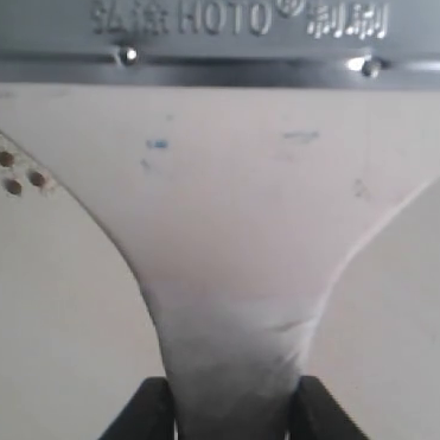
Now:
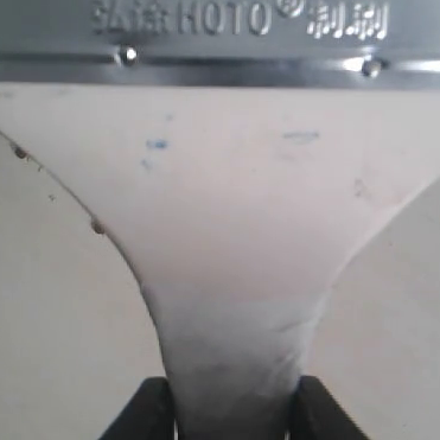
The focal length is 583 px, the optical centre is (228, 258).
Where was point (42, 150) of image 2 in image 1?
moved
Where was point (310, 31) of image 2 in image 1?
moved
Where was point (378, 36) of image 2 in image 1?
moved
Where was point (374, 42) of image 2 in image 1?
moved
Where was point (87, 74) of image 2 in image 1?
moved
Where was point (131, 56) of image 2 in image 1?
moved
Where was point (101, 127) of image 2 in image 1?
moved
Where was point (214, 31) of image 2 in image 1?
moved
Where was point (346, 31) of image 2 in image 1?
moved
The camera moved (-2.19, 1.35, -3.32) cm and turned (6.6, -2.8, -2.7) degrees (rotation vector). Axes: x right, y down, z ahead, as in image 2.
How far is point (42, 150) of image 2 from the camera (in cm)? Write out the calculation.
In image 1: it moved, so can't triangulate
Estimated depth ≈ 10.5 cm
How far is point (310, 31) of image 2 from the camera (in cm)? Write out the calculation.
In image 1: it moved, so can't triangulate
Estimated depth ≈ 10.0 cm
